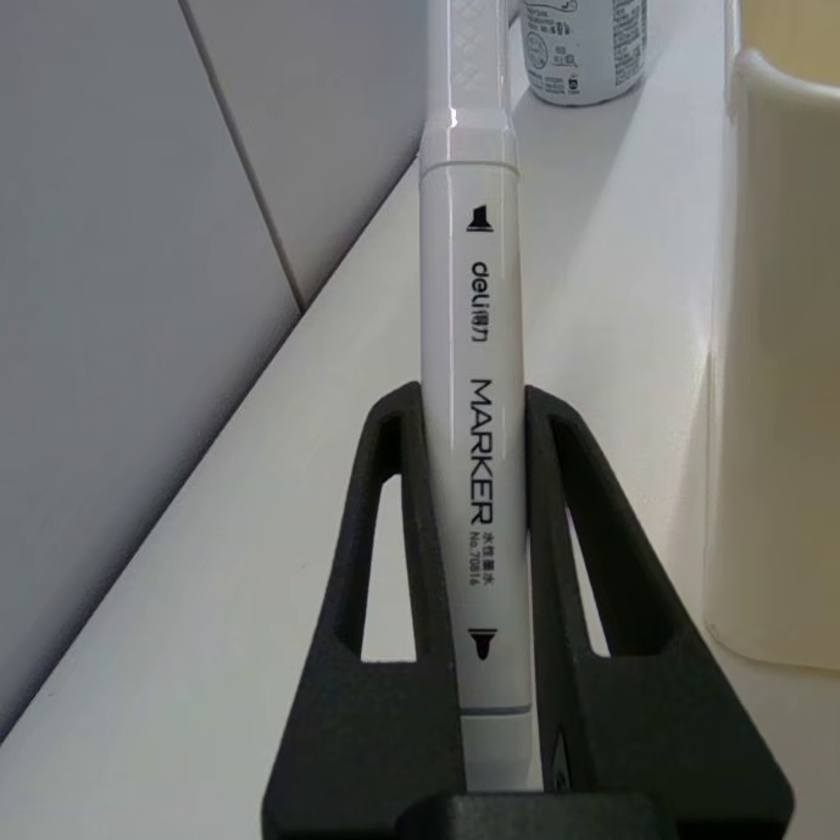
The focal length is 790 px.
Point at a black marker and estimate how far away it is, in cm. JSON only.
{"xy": [474, 367], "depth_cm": 11.7}
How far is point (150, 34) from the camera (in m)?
0.206
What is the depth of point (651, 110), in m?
0.321
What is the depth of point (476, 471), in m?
0.115
